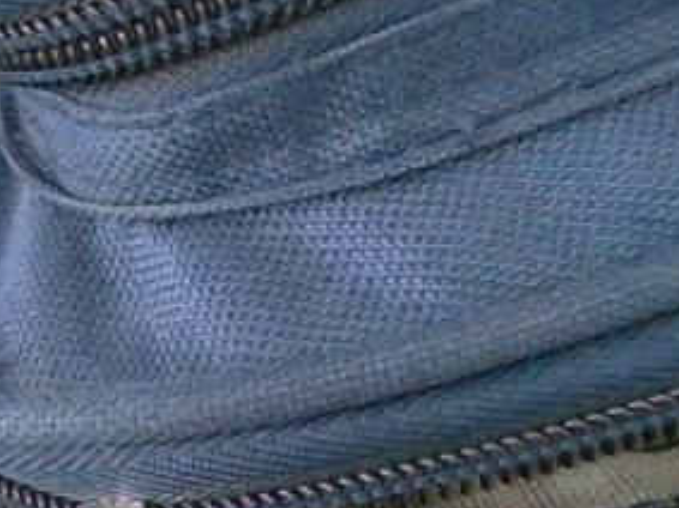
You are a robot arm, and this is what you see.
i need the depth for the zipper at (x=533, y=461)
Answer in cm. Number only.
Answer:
8.4
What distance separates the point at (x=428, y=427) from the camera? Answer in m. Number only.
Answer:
0.081
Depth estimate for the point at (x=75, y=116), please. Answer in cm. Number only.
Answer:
8.3
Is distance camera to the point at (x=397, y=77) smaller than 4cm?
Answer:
No
